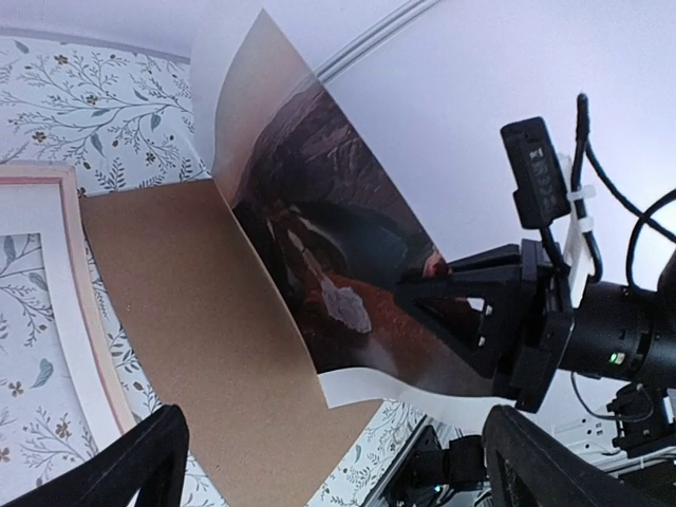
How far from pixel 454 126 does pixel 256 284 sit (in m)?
0.459

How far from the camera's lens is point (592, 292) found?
0.159 meters

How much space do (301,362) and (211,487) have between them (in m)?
0.197

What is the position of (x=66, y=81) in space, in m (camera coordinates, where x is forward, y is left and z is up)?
(0.309, 0.315, 0.195)

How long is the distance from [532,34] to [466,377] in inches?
24.52

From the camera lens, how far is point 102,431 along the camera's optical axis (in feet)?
0.753

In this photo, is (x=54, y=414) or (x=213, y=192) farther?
(x=213, y=192)

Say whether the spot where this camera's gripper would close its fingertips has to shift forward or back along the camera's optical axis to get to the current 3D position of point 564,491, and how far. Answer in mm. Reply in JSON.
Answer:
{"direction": "back", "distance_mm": 42}

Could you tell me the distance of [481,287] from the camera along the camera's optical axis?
0.179 m

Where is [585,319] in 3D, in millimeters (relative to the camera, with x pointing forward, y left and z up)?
(154, -131, -37)

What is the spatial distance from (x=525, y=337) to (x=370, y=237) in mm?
118

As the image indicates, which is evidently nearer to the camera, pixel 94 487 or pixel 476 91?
pixel 94 487

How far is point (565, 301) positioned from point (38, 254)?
15.05 inches

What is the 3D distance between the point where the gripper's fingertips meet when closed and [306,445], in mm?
349

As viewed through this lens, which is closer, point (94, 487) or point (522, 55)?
point (94, 487)

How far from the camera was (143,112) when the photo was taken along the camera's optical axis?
391 millimetres

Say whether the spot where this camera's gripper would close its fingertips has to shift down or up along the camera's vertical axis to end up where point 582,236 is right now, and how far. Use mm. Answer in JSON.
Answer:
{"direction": "up", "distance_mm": 58}

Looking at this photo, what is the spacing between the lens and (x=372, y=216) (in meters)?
0.230

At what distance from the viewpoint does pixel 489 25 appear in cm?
55.0

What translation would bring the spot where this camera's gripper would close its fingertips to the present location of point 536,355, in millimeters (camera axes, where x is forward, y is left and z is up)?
(55, -96, 1)

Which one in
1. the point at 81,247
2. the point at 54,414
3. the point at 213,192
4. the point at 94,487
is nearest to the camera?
the point at 94,487

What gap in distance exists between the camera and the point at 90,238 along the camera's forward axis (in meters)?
0.288

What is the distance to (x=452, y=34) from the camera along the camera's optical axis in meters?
0.591

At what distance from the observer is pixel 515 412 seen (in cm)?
8.4

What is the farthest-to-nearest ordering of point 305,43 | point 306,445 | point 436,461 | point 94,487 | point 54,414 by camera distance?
point 305,43, point 436,461, point 306,445, point 54,414, point 94,487

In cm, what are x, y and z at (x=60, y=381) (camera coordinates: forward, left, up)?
(22.0, 22.3, -10.8)

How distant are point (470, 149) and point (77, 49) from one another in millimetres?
646
